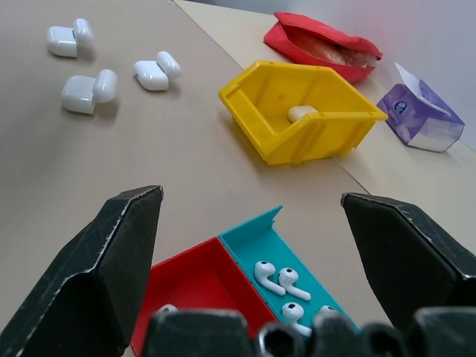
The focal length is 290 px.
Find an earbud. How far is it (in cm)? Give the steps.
Position in the image: (265, 269)
Endpoints: (259, 261), (274, 292)
Size in pixels = √((274 - 259)² + (292 - 261)²) = 34 px
Real size ≈ 2.6 cm
Depth = focal length × real size / size in pixels = 290 × 2.6 / 34 = 22.2 cm
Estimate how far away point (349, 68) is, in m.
0.601
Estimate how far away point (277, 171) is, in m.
0.341
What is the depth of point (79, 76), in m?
0.313
